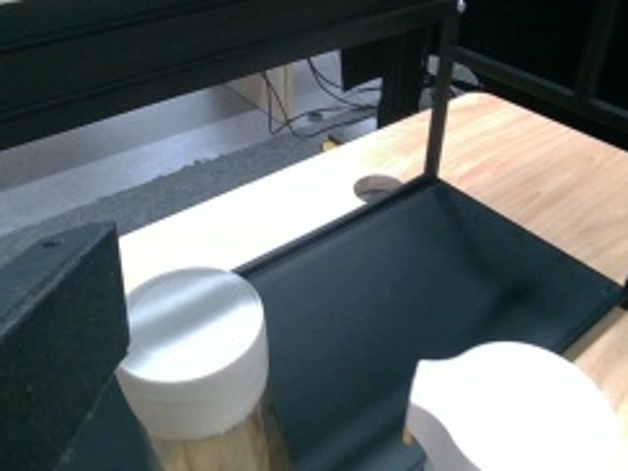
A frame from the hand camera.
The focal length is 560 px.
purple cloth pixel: Not in frame.
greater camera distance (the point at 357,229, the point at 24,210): The point at 24,210.
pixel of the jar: 195,353
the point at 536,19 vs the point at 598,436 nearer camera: The point at 598,436.
